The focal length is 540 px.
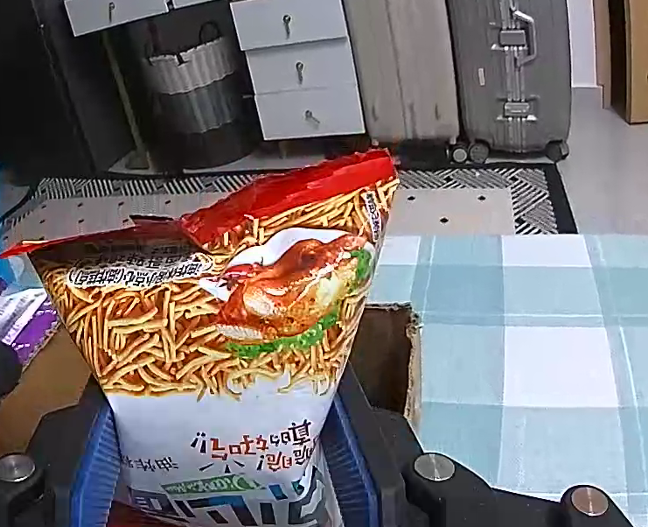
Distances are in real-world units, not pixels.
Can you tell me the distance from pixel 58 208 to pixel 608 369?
7.323 feet

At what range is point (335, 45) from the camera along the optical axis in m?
1.77

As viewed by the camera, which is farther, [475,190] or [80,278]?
[475,190]

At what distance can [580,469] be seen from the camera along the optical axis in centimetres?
30.3

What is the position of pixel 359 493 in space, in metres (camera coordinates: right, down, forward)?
(0.007, 0.039, 0.086)

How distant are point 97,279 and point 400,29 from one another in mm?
1779

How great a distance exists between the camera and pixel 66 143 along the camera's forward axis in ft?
7.17

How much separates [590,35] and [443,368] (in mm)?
2171

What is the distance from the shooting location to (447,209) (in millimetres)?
1656

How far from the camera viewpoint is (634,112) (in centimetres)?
193.5

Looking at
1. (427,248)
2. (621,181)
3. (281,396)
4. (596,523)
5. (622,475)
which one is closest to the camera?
(596,523)

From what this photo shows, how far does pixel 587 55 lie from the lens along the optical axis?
79.93 inches

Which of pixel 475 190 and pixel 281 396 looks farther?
pixel 475 190

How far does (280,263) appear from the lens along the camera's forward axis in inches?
4.22

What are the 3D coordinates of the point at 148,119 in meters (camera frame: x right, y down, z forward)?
(-0.761, -0.634, 2.211)

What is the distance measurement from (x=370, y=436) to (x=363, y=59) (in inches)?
72.53

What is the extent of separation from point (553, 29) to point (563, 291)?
1.43 m

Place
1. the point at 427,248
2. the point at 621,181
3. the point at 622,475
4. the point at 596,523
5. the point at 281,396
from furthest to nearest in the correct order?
1. the point at 621,181
2. the point at 427,248
3. the point at 622,475
4. the point at 281,396
5. the point at 596,523

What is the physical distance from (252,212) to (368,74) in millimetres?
1830

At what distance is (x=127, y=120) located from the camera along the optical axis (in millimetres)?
2291

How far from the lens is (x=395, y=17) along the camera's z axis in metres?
1.65

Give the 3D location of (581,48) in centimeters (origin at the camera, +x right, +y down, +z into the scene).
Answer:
(116.1, -89.2, 202.1)

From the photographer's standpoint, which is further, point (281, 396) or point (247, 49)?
point (247, 49)
